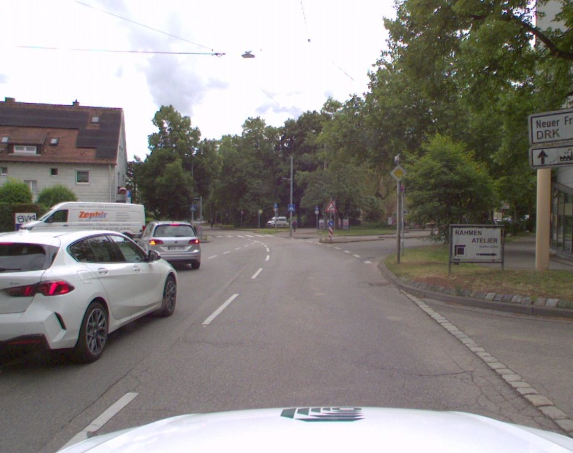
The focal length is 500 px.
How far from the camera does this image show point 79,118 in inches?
1822

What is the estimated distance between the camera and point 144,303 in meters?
7.20

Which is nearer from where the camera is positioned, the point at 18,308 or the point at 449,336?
the point at 18,308

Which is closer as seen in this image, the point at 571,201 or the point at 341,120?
the point at 571,201

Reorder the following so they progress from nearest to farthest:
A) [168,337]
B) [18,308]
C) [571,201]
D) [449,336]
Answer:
[18,308], [449,336], [168,337], [571,201]

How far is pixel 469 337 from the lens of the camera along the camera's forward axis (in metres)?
6.16

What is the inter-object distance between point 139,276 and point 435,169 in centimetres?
973

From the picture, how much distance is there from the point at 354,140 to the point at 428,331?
19837 mm

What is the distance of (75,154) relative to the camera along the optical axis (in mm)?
44308

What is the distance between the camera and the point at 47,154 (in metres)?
43.8

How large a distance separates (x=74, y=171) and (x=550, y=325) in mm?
43811

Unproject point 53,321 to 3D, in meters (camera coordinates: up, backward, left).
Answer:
(-0.90, -4.95, 2.24)

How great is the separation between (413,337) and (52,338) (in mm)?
4219

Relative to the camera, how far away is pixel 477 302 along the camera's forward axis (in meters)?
8.23

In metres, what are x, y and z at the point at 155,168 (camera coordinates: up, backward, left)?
(5.72, -49.97, 12.83)

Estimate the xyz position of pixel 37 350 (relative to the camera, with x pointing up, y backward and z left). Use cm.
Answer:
(-114, -480, 232)

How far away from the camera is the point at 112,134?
4639cm

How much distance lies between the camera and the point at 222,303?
9349 millimetres

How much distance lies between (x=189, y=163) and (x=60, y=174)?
1226 cm

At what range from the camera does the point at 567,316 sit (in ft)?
23.1

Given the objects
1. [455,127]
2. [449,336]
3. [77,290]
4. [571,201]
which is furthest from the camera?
[455,127]

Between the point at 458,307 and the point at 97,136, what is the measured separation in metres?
43.6

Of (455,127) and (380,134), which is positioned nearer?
(455,127)
